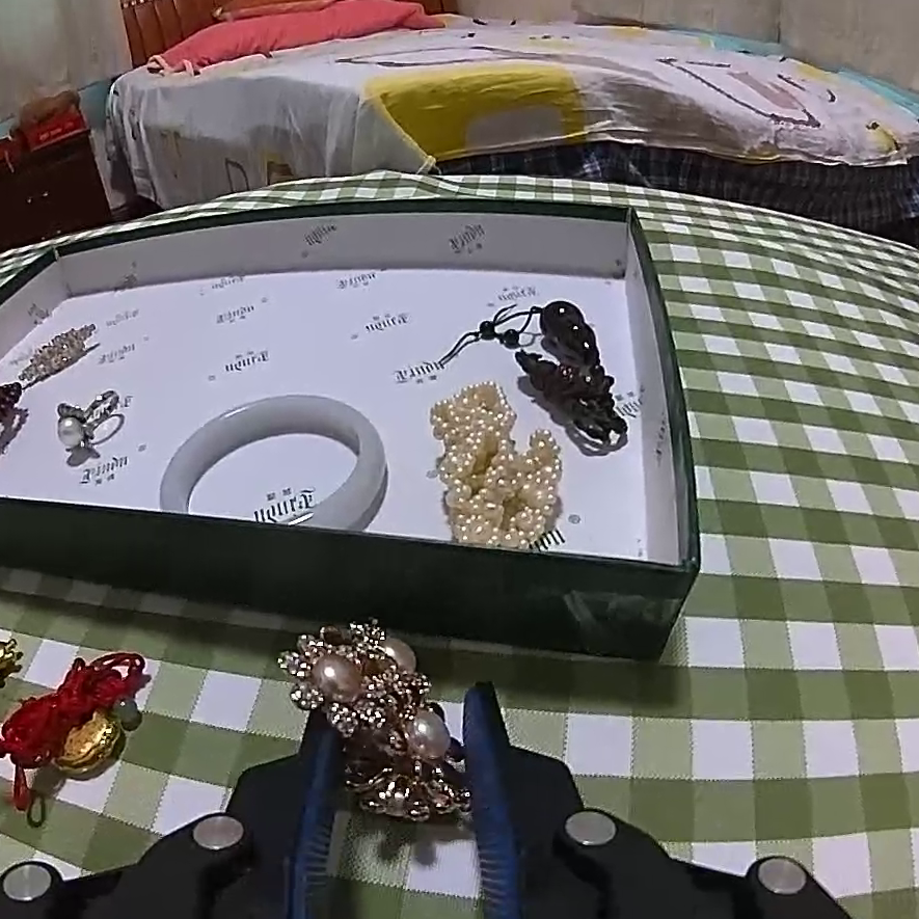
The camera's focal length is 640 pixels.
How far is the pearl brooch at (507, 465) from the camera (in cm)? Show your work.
True size ≈ 3.4 cm
Opposite edges: (438, 474), (561, 459)
Size in the image = √((561 − 438)² + (474 − 459)²) = 124 px
Depth = focal length × true size ÷ size in the image = 640 × 3.4 ÷ 124 = 17.5 cm
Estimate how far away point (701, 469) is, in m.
0.18
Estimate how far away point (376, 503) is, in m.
0.18
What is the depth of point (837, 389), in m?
0.20
